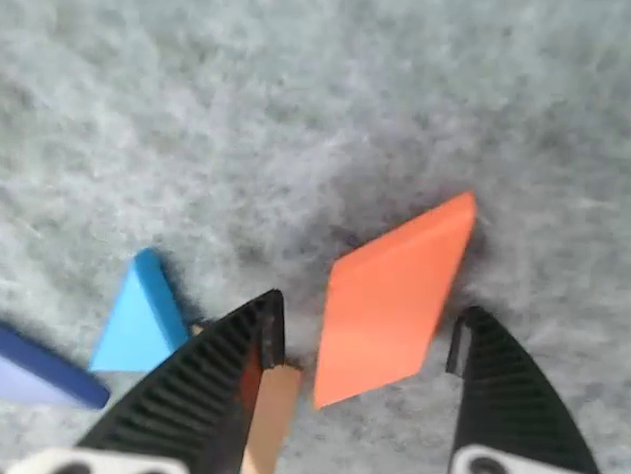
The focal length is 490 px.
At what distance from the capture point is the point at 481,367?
3.99 inches

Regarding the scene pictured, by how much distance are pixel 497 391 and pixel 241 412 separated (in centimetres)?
5.0

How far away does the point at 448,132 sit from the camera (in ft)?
0.323

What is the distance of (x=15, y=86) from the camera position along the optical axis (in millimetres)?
105

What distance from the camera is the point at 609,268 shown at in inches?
4.50

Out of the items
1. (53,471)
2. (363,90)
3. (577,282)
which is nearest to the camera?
(53,471)

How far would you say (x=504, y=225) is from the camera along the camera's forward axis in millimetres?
111

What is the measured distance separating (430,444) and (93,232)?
0.419 ft

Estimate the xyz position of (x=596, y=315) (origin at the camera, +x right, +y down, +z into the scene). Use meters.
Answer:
(0.070, 0.020, 0.123)

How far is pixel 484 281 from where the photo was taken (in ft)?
0.401

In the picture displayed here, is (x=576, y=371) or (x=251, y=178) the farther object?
(x=576, y=371)

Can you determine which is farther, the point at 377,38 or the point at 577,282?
the point at 577,282

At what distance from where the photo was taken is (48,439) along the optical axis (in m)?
0.206

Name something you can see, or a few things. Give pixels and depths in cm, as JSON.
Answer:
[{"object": "orange parallelogram", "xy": [391, 294], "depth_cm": 11.9}, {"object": "dark blue triangle", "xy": [21, 364], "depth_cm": 16.1}, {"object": "light blue triangle", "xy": [139, 316], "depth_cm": 13.3}]

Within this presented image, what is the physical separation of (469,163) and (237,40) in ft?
0.175

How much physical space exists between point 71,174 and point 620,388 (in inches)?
6.17

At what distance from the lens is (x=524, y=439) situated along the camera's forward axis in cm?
8.3

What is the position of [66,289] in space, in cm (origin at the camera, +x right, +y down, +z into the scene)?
(-7.4, 1.6, 14.5)
